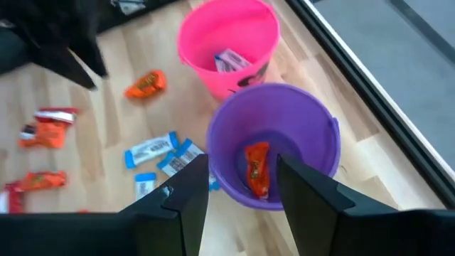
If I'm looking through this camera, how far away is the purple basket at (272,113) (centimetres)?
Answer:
approximately 33.5cm
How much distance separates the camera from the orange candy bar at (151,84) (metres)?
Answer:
approximately 0.435m
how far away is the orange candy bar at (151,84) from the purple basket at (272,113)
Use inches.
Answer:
approximately 9.4in
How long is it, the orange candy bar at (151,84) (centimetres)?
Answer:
approximately 8.2cm
